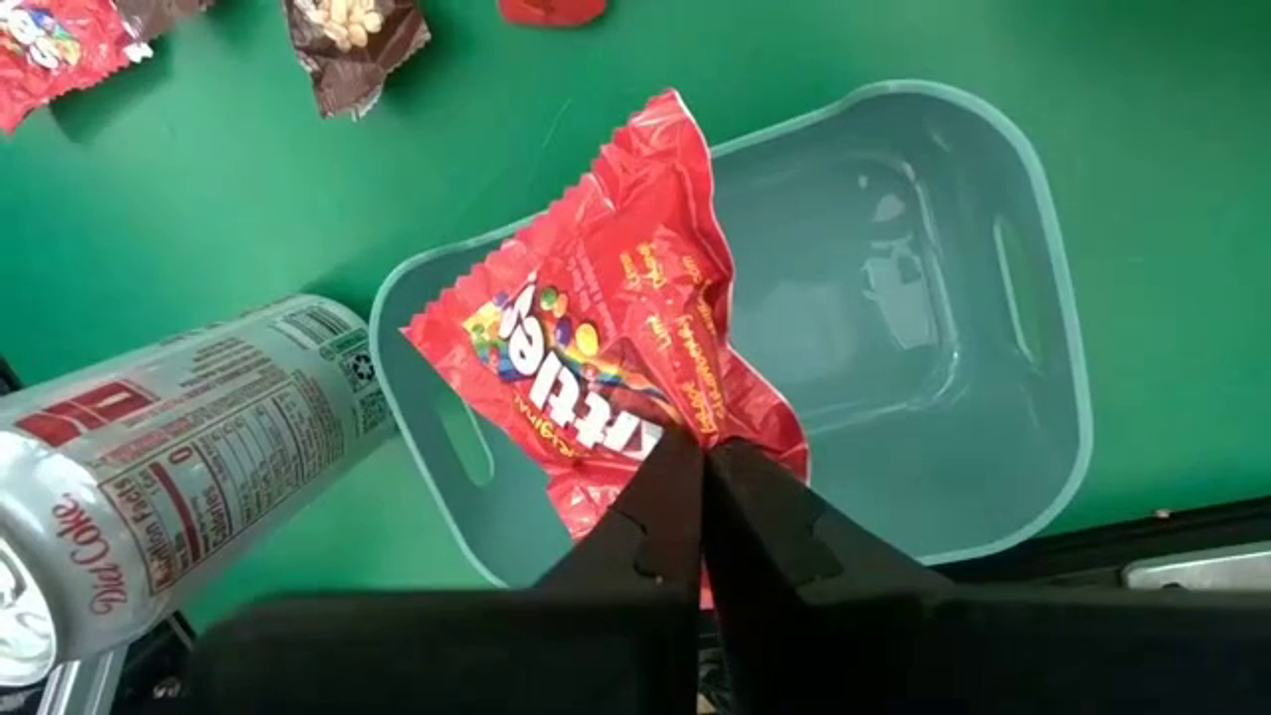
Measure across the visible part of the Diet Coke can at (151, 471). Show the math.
Physical span ≈ 6.0 cm
Endpoints: (61, 378), (235, 558)
Span in pixels = √((235 - 61)² + (558 - 378)²) = 250 px
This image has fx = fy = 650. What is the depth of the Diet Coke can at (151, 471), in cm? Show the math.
Depth = focal length · physical span / span in pixels = 650 · 6.0 / 250 = 15.6 cm
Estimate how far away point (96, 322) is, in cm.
27.0
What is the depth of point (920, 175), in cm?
17.3
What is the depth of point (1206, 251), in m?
0.162
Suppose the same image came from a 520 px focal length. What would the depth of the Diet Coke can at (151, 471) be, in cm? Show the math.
Depth = focal length · physical span / span in pixels = 520 · 6.0 / 250 = 12.5 cm
